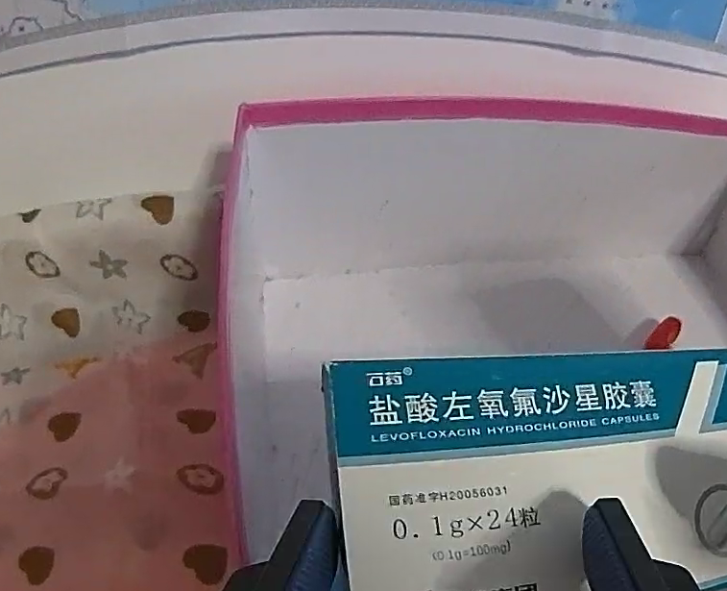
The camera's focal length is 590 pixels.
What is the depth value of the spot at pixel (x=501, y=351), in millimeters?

284 millimetres

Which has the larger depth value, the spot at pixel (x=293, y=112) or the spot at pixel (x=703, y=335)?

the spot at pixel (x=703, y=335)

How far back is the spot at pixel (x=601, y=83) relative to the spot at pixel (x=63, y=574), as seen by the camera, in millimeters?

95 millimetres

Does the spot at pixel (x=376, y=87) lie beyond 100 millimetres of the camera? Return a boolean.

true

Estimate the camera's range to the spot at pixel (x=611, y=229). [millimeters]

322 millimetres

